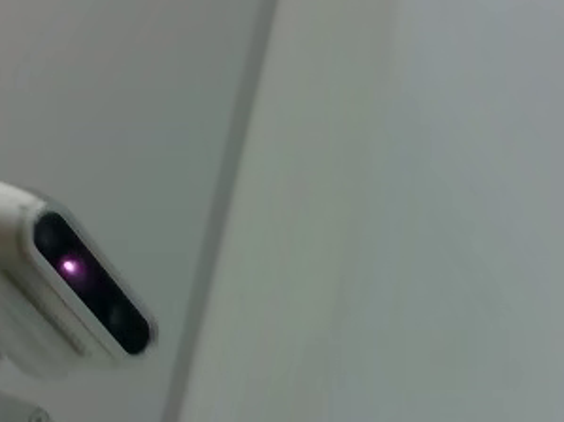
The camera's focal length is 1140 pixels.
**How much distance separates the camera from the point at column 217, row 204?
A: 0.82 m
B: 0.31 m
C: 0.50 m
D: 1.35 m**
D: 1.35 m

**For my depth test, please say which of the point at column 283, row 272 and the point at column 49, row 38 is the farther object.
A: the point at column 283, row 272
B: the point at column 49, row 38**
B: the point at column 49, row 38

**What distance separates the point at column 49, row 38 from the point at column 285, row 42?
A: 0.28 m
B: 0.44 m
C: 0.71 m**
A: 0.28 m

**How far back from the lens is the point at column 112, row 83?
A: 2.01 m
B: 2.99 m
C: 1.36 m**
C: 1.36 m

**Do you think the point at column 253, row 287 or the point at column 172, row 324 is closer to the camera?
A: the point at column 172, row 324
B: the point at column 253, row 287**
B: the point at column 253, row 287

**Is the point at column 285, row 42 at less than 0.7 m from the camera?
A: No
B: Yes**
A: No

